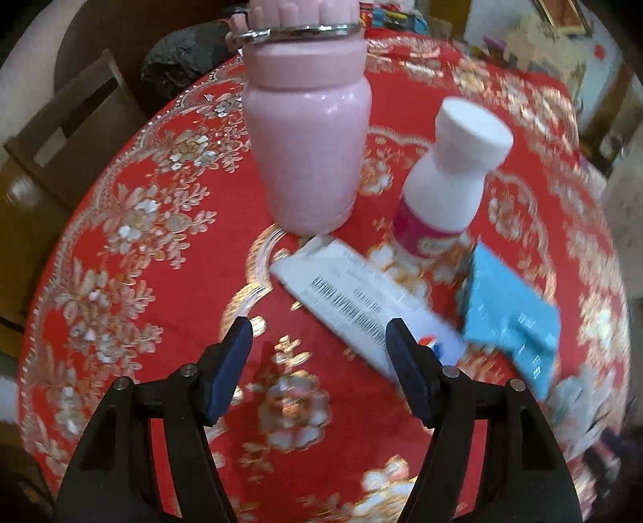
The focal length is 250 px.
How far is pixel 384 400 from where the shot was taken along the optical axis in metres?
0.137

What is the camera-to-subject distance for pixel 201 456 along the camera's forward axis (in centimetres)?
4.2

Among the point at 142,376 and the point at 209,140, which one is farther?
the point at 209,140

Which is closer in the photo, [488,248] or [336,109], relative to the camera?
[336,109]

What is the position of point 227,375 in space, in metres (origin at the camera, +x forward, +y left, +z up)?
(0.083, 0.034, -0.042)

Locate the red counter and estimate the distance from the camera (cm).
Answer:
[161, 282], 17.3 cm

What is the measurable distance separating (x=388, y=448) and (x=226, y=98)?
45.8 centimetres

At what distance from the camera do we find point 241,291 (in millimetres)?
171

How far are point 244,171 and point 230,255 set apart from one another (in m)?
0.094

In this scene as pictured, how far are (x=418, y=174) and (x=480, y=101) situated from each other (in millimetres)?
425

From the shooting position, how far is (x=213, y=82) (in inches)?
13.66

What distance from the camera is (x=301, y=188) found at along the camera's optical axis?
14.2cm

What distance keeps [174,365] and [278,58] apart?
0.628 feet

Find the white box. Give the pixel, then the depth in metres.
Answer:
[350, 298], 0.147 metres

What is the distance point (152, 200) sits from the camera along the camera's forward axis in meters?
0.213

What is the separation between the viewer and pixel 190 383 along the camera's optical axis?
6.8cm

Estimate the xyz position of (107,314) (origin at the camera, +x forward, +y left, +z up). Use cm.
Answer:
(15.9, 18.7, -4.5)

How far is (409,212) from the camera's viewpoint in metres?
0.145

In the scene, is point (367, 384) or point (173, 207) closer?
point (367, 384)
